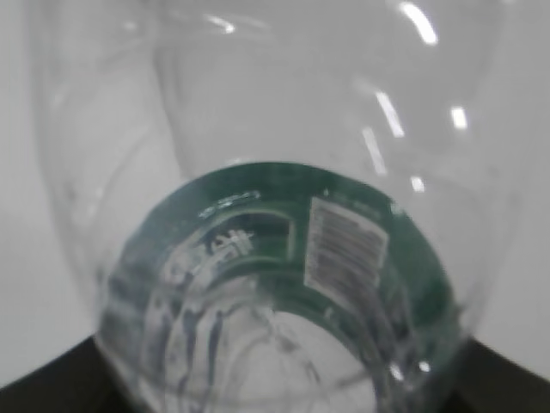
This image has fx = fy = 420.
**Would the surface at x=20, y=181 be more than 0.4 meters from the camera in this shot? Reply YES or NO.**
NO

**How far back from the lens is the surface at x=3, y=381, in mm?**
Approx. 242 millimeters

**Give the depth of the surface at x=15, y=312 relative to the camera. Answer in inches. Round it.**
Approx. 11 inches

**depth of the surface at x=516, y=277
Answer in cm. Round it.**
Approx. 32 centimeters

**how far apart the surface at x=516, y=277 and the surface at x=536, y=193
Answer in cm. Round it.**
Approx. 7 centimeters

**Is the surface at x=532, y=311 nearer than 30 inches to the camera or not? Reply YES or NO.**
YES

